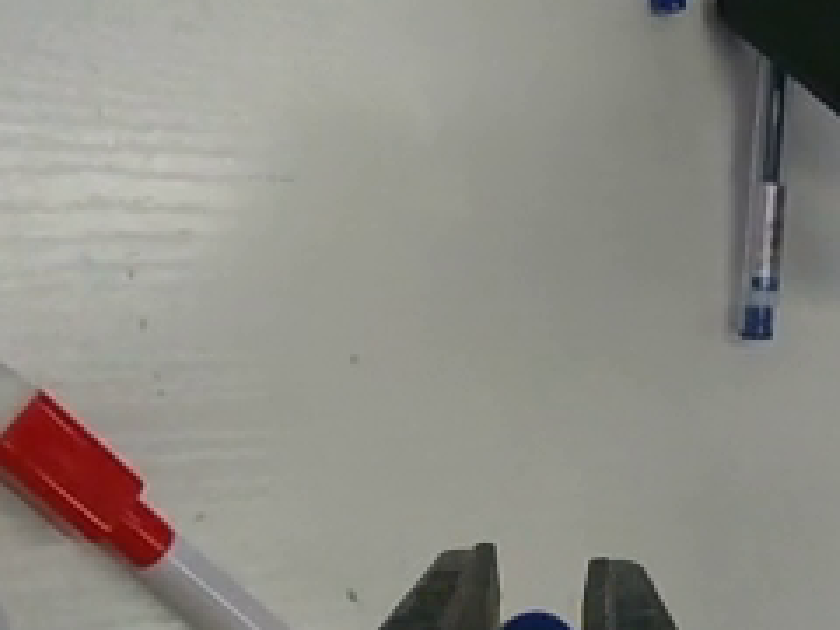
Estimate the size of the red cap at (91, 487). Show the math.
True size ≈ 3.3 cm
Edges: (10, 423), (169, 549)
Size in the image = √((169 - 10)² + (549 - 423)²) = 203 px
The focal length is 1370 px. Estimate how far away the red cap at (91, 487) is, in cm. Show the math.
Distance from the camera = focal length × true size / size in the image = 1370 × 3.3 / 203 = 22.3 cm
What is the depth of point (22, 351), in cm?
21.8
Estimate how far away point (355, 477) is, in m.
0.26
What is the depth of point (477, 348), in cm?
28.1
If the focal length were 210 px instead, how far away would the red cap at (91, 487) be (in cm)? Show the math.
Distance from the camera = focal length × true size / size in the image = 210 × 3.3 / 203 = 3.4 cm
